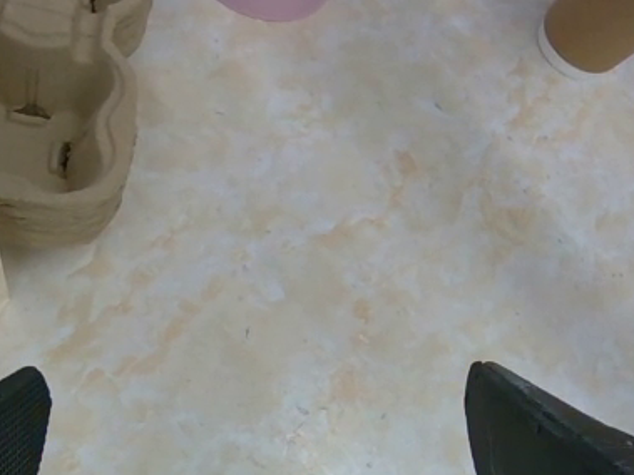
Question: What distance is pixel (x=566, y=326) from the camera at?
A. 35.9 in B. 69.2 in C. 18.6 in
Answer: C.

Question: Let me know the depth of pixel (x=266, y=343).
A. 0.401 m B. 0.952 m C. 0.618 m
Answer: A.

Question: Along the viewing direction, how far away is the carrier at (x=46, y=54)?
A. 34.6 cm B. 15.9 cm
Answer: A.

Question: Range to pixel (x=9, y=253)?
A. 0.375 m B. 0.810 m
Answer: A.

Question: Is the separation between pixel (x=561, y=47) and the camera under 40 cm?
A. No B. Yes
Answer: A.

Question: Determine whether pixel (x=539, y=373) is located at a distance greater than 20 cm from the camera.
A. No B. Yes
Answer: B.

